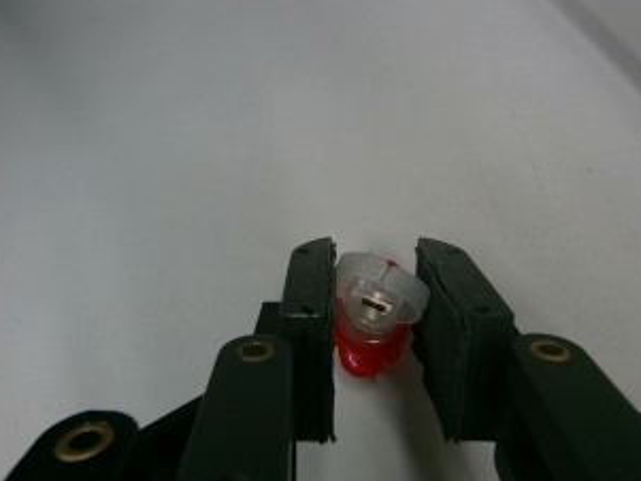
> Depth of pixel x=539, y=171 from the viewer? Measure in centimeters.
14 cm
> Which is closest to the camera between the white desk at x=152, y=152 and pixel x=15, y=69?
The white desk at x=152, y=152
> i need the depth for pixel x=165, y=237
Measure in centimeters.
14 cm
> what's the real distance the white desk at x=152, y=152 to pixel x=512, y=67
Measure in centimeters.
12 cm
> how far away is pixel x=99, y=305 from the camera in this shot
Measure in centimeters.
13 cm
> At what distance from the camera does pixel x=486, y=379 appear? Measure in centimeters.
7 cm
